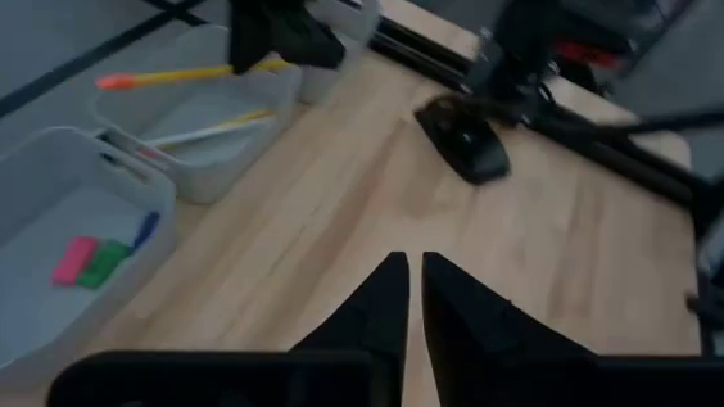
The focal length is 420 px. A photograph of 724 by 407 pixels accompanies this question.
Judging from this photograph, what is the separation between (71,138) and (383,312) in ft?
1.401

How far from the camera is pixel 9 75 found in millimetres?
1537

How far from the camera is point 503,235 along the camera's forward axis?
0.528 m

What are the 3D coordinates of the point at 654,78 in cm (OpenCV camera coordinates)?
(173.7, -74.1, 236.0)

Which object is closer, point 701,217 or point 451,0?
point 701,217

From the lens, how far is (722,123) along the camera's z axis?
51.6cm

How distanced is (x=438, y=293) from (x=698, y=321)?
61.9 centimetres

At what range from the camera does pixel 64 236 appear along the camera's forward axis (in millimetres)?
412

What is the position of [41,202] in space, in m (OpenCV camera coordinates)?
(-0.309, -0.001, 0.414)

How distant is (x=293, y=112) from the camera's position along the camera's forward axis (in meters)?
0.575

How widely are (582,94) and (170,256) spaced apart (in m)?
0.727

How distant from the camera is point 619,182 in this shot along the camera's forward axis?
63.5cm

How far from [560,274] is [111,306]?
0.489 meters

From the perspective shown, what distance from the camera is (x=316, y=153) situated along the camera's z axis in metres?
0.541

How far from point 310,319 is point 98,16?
1957mm

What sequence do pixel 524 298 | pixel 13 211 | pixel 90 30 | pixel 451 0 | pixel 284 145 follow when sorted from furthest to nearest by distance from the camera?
pixel 451 0 → pixel 90 30 → pixel 284 145 → pixel 524 298 → pixel 13 211

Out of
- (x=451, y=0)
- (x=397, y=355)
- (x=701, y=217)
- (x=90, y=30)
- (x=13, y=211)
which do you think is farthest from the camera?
(x=451, y=0)

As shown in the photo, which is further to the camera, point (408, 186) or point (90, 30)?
point (90, 30)

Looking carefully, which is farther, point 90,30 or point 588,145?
point 90,30

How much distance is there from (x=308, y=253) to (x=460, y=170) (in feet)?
0.800

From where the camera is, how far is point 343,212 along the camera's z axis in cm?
49.9

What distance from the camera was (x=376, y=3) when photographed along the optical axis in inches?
24.70

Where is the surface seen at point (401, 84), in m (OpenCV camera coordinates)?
(0.063, -0.190, 0.658)
